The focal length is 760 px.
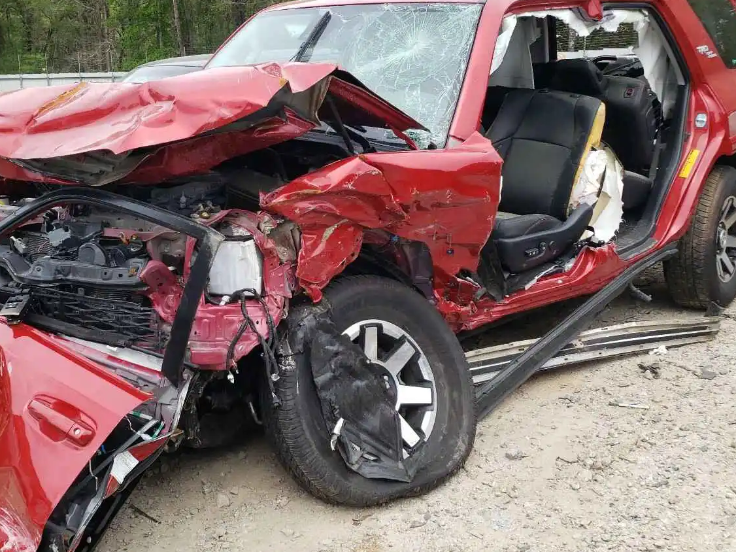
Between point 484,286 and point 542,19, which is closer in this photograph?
point 484,286

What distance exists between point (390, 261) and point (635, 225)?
2055mm

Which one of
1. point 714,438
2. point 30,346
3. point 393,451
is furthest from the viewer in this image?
point 714,438

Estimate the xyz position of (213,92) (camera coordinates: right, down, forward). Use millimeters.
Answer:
(-499, -591, 2415)

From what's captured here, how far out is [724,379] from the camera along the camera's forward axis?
4000 millimetres

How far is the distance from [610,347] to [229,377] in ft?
8.02

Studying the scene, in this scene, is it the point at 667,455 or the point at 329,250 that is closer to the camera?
the point at 329,250

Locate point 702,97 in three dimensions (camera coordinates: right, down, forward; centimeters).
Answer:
(196, -105, 459)

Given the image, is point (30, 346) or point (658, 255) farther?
point (658, 255)

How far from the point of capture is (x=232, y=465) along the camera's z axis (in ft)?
10.5

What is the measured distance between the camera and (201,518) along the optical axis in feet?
9.45

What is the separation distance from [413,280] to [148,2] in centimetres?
3780

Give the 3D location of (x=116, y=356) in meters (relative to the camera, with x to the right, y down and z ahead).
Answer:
(-0.85, 0.27, 2.54)

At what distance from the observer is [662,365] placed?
419 cm

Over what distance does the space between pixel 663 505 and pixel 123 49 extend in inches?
1570

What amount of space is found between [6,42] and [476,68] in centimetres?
4547

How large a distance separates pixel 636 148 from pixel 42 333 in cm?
369

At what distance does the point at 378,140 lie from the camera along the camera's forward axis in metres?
3.23

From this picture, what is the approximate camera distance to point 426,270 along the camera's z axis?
318cm

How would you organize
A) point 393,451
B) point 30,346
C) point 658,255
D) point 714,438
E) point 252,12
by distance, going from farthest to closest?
point 252,12 → point 658,255 → point 714,438 → point 393,451 → point 30,346

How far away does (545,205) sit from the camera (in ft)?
13.6

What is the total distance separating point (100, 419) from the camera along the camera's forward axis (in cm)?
223

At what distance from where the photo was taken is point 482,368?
3622 mm
